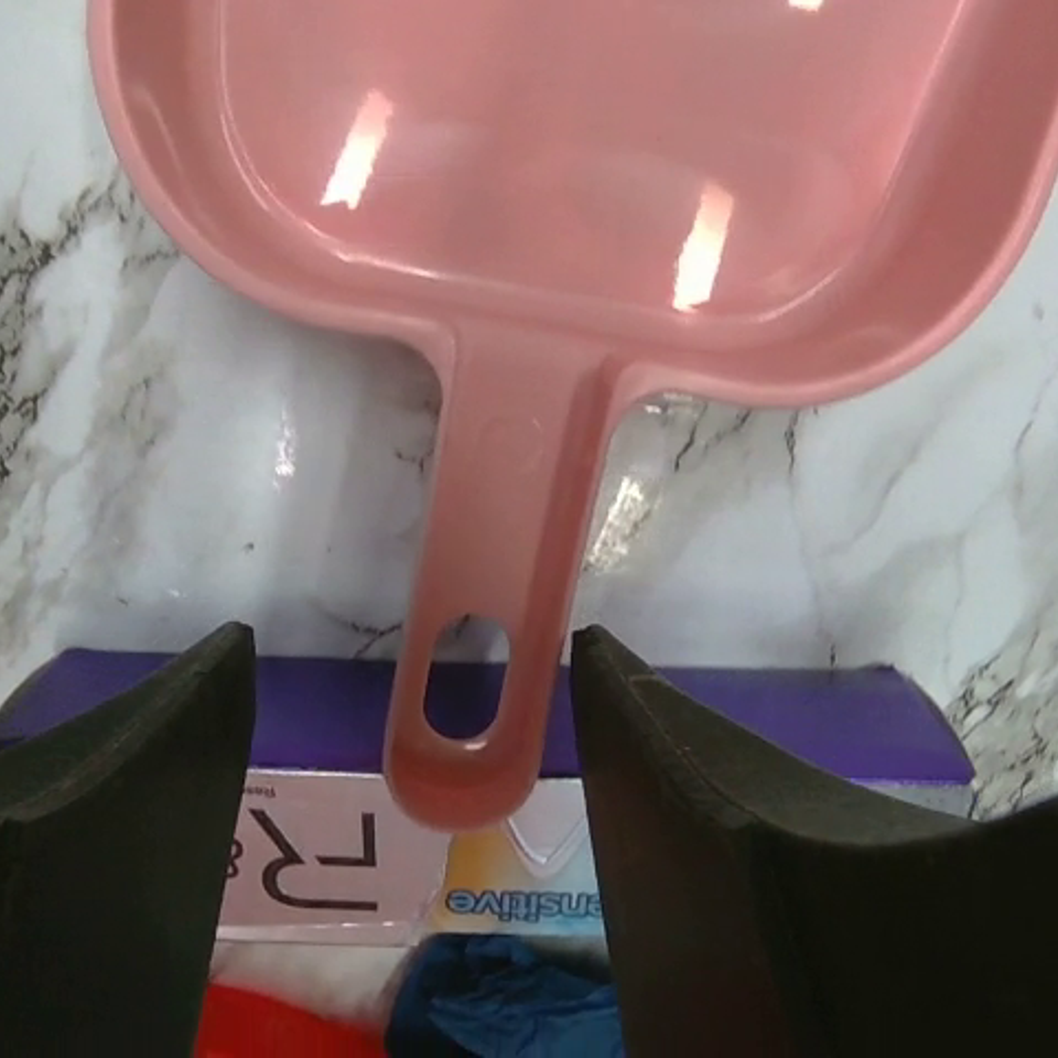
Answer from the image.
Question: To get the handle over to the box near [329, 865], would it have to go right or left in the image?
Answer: left

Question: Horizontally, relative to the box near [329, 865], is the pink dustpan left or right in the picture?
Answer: right

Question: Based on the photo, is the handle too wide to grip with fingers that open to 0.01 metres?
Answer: yes

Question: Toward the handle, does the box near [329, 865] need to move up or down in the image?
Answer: up

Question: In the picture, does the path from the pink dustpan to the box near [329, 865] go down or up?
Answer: down

